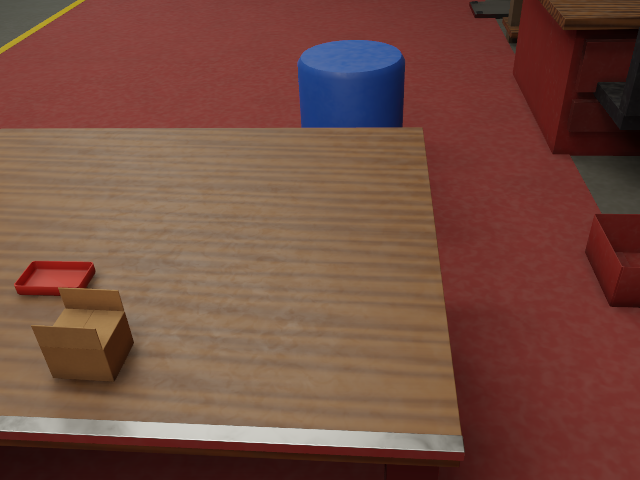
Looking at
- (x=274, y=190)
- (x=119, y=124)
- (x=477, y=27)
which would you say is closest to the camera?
(x=274, y=190)

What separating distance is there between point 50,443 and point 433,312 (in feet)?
2.665

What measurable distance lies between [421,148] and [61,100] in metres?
3.725

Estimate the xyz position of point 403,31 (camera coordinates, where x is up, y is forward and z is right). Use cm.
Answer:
(201.2, 588.7, 80.6)

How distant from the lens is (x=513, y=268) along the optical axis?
280.0cm

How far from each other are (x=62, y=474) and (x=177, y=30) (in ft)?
16.972

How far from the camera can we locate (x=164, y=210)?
5.683 feet

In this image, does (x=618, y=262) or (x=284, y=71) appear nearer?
(x=618, y=262)

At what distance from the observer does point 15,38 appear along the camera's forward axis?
6.277 m

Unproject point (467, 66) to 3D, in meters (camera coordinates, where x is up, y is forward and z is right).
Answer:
(1.426, 5.015, 1.213)

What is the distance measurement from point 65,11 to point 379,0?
361.8cm

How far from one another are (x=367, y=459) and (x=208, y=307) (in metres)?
0.500

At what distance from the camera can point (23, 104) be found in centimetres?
472.8

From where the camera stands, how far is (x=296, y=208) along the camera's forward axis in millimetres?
1712

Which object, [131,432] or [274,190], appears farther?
[274,190]

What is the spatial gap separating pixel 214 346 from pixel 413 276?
490mm

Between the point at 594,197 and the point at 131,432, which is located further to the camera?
the point at 594,197

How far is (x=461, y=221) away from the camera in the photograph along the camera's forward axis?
3.137m

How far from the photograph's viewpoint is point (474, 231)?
10.032ft

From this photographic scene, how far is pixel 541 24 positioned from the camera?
3.992 m

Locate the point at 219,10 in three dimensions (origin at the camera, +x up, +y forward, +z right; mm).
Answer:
(2567, 6825, -1124)

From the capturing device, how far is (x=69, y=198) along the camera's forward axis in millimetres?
1811

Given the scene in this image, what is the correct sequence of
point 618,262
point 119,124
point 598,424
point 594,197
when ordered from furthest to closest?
point 119,124
point 594,197
point 618,262
point 598,424
